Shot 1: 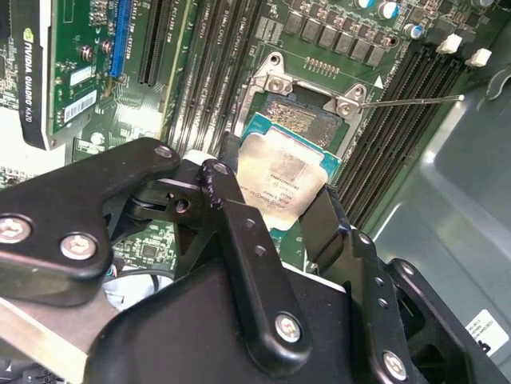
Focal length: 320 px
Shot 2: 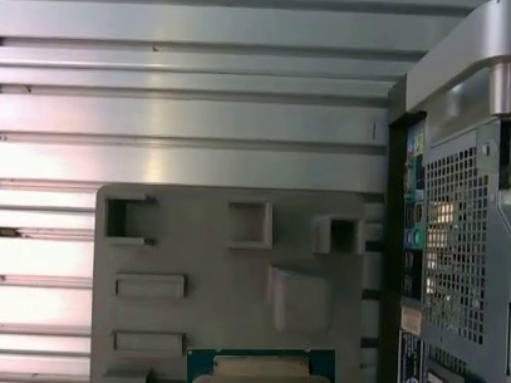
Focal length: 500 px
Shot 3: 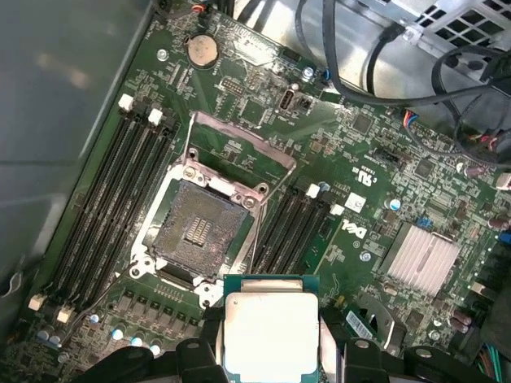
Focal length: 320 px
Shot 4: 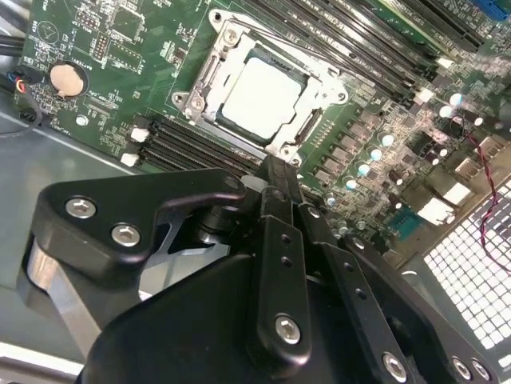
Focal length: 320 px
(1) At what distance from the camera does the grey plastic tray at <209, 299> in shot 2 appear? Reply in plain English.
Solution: I'd estimate 39.3 cm.
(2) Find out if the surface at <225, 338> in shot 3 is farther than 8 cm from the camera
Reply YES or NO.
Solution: YES.
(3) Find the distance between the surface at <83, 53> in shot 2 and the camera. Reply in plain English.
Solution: 41.3 cm, roughly.
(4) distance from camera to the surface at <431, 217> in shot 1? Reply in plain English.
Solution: Roughly 20.1 cm.
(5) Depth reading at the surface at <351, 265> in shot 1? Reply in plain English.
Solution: 10.3 cm, roughly.
